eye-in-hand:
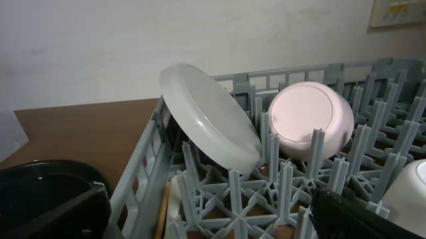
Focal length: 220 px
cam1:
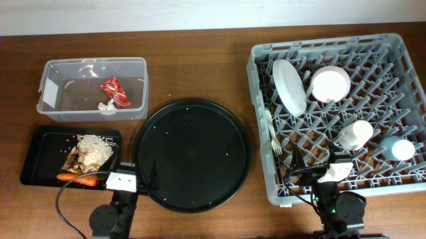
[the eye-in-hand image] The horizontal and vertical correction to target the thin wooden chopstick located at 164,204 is 0.06 m to the left and 0.14 m down.
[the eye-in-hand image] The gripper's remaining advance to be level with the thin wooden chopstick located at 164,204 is 0.13 m.
